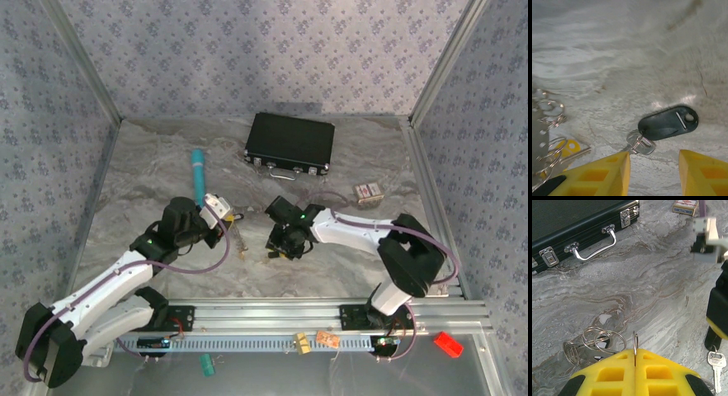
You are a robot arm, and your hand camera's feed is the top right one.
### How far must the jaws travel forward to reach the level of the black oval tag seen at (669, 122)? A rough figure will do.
about 0.03 m

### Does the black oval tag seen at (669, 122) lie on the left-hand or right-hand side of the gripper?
right

